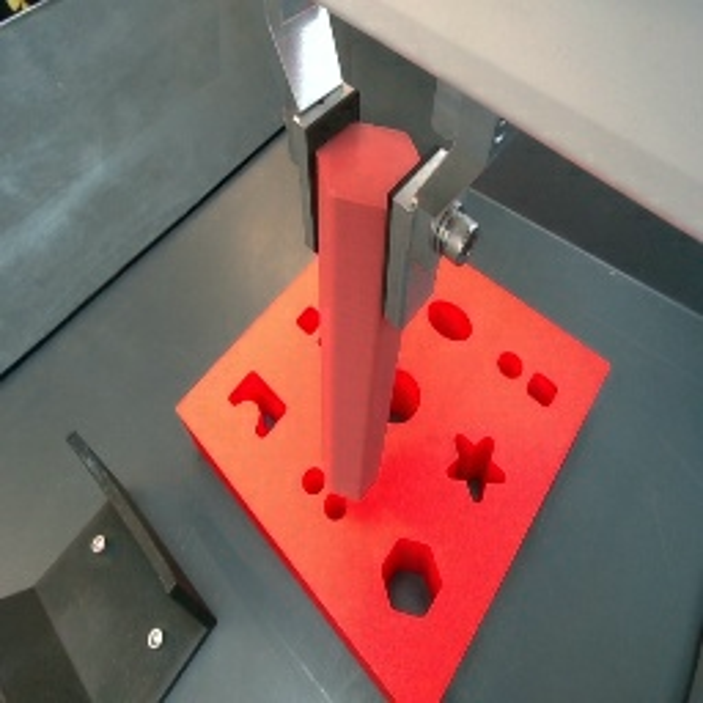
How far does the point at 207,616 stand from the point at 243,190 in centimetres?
35.8

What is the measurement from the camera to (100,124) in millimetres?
455

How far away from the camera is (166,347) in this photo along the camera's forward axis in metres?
0.410

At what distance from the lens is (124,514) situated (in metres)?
0.276

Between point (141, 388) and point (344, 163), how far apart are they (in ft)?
1.078

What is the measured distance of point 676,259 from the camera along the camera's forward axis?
0.377 m

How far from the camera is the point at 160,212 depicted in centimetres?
47.8

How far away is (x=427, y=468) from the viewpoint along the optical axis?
0.284 metres

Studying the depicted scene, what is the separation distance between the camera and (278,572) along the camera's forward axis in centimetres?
30.8

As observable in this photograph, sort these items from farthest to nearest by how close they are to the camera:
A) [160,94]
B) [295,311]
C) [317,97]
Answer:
1. [160,94]
2. [295,311]
3. [317,97]

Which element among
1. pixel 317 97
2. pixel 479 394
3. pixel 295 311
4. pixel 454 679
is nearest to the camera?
pixel 317 97

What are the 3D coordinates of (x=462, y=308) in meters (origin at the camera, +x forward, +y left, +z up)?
(0.343, -0.095, 0.025)

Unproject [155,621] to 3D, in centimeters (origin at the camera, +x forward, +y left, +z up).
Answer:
(29.2, 13.0, -14.0)

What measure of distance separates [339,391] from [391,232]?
67 millimetres

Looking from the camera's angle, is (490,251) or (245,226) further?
(245,226)

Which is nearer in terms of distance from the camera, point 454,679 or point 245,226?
point 454,679

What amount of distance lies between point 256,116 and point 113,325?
10.28 inches

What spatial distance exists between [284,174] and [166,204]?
5.44 inches

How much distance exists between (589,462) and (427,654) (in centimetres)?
18.2

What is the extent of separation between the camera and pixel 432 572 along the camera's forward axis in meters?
0.269

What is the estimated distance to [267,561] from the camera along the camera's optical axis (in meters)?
0.312

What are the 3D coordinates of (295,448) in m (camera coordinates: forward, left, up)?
(0.298, 0.034, -0.051)

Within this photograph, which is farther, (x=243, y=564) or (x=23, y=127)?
(x=23, y=127)
